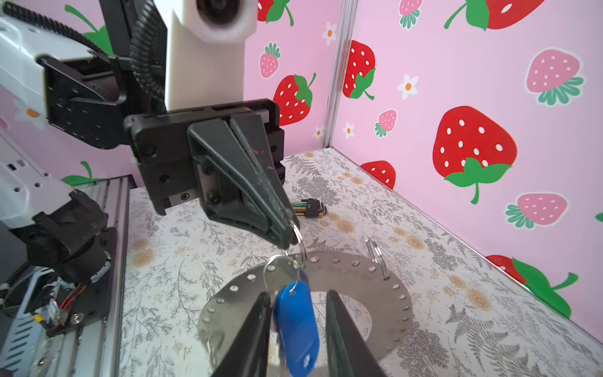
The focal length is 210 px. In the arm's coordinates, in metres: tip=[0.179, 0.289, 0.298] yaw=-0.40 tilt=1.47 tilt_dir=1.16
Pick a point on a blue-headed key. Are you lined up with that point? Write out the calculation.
Blue-headed key: at (297, 319)
Where the gripper would land if lowered vertically: (295, 305)
Error right in the picture: about 0.001 m
Error up in the picture: about -0.004 m
Picture right, in the arm's axes = (cos(yaw), sin(yaw)) = (cos(-0.40), sin(-0.40)) = (0.921, -0.389)
Picture up, in the arm's axes = (-sin(yaw), cos(yaw)) = (0.389, 0.921)
Move = error right * picture right + error up * picture up = 0.001 * (0.921, -0.389) + (-0.004) * (0.389, 0.921) = (-0.001, -0.004) m
New position = tip + move = (0.179, 0.289) + (-0.001, -0.004) = (0.178, 0.285) m
Length of the move = sqrt((-0.001)^2 + (-0.004)^2) = 0.004 m
Lined up (within 0.02 m)? 0.004 < 0.02, so yes
